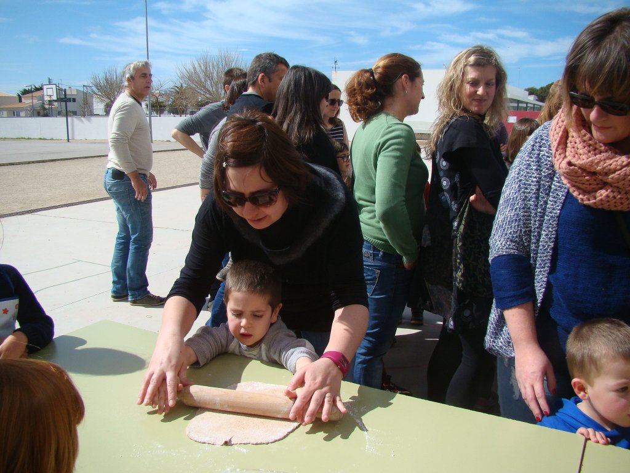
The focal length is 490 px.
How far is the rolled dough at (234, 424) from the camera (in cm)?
127.2
